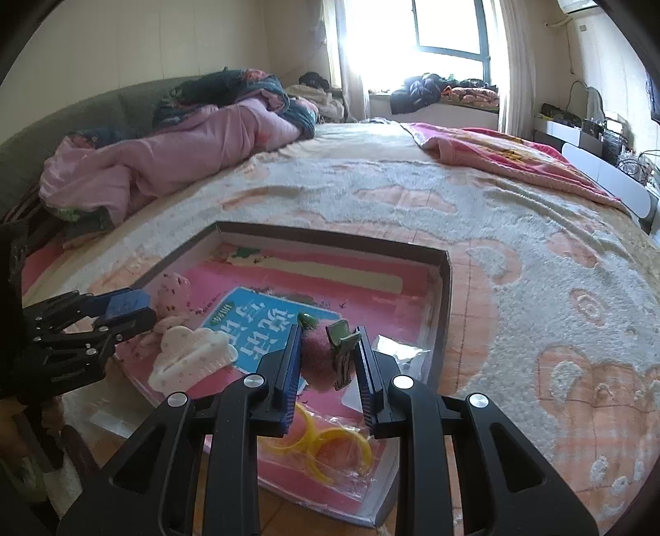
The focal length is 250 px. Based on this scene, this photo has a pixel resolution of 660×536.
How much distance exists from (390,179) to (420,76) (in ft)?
8.261

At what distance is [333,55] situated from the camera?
181.1 centimetres

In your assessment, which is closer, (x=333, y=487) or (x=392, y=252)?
(x=333, y=487)

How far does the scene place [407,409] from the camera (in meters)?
0.065

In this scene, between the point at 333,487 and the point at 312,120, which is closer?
the point at 333,487

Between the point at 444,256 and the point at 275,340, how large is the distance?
0.165 meters

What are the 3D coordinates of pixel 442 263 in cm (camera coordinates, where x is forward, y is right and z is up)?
(21.7, 10.6, 0.7)

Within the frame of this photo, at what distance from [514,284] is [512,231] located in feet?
0.433

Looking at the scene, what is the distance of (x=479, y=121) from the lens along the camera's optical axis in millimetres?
1867

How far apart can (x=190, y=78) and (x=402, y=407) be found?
213.6 centimetres

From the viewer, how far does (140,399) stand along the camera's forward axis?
0.494ft

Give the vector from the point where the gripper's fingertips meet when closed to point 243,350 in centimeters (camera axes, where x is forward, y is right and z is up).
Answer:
(6.2, -6.9, -2.8)

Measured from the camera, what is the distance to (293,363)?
0.091 metres

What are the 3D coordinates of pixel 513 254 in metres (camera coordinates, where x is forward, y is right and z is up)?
(0.263, 0.240, 0.022)

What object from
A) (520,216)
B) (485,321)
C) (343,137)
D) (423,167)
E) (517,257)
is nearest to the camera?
(485,321)

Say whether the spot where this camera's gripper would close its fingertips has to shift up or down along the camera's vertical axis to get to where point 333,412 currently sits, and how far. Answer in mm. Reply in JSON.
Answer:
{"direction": "down", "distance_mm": 54}

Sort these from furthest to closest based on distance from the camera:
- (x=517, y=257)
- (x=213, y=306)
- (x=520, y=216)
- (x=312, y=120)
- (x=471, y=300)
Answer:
(x=312, y=120), (x=520, y=216), (x=517, y=257), (x=213, y=306), (x=471, y=300)

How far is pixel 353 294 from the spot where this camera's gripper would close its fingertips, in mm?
112

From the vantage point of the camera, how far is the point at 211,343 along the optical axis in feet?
0.547

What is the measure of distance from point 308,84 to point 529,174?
2364mm

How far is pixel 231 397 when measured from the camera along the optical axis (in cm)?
6.6

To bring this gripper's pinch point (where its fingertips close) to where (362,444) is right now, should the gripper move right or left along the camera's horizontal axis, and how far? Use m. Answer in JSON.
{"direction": "right", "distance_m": 0.018}

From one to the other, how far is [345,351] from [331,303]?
12.8 centimetres

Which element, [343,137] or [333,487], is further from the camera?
[343,137]

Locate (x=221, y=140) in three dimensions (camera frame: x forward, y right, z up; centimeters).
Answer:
(65.7, -32.6, 40.1)

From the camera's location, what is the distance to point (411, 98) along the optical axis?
1984 mm

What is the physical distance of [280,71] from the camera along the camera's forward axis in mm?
2100
